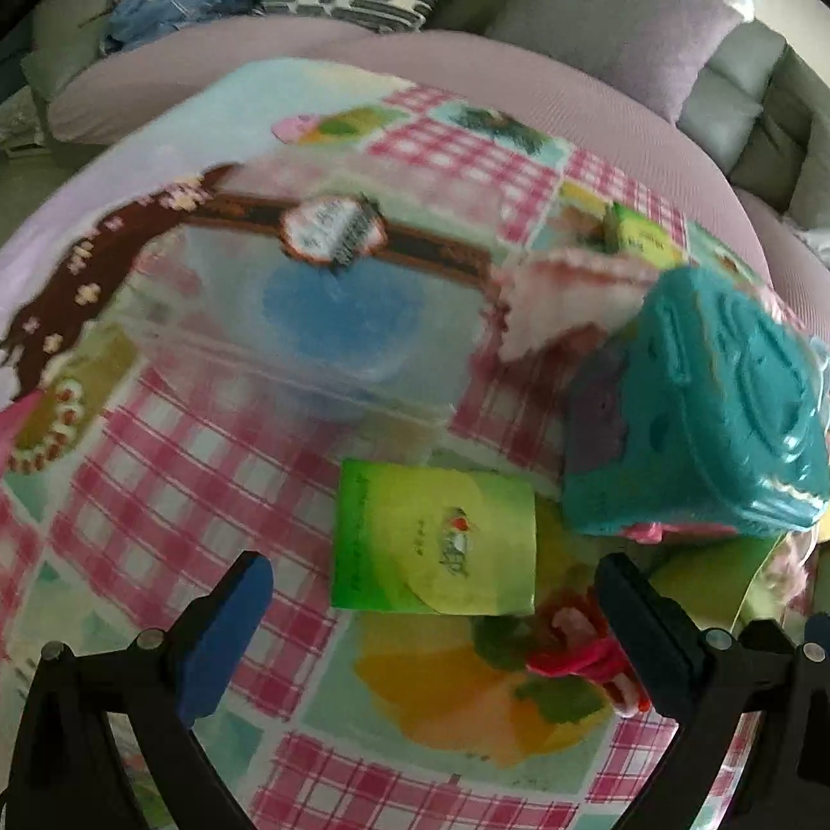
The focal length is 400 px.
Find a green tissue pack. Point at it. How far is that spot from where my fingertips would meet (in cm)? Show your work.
Where the fingertips would meet: pixel (430, 547), depth ≈ 13.1 cm
Green tissue pack: pixel (424, 537), depth ≈ 11.4 cm
Forward = object depth − fingertip depth = 11.4 − 13.1 = -1.7 cm
Right of the fingertips ≈ -0.2 cm
Down from the fingertips ≈ -0.7 cm
Straight-line distance = √(forward² + right² + down²) = √((-1.7)² + (-0.2)² + (-0.7)²) = 1.8 cm
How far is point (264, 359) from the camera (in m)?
0.100
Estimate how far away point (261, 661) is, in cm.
11.0
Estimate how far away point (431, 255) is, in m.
0.101
